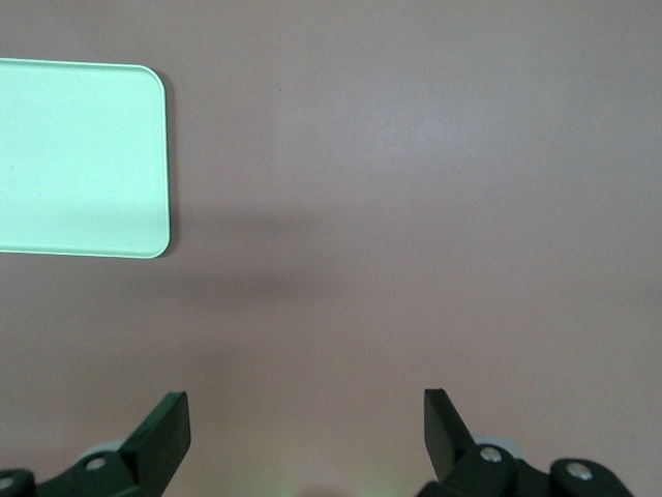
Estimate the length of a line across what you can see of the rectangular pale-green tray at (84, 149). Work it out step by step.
True span ≈ 26.8 cm
Edges: (84, 63), (84, 255)
Span in the image = 255 − 63 = 192 px
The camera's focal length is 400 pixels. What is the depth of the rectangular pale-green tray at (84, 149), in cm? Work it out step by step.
Distance from the camera = focal length × true span / span in the image = 400 × 26.8 / 192 = 55.8 cm
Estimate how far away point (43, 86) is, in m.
0.54
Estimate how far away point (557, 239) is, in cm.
57.7
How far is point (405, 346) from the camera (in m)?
0.62
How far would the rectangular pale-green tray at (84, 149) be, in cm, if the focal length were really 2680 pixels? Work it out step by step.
Distance from the camera = focal length × true span / span in the image = 2680 × 26.8 / 192 = 374.1 cm
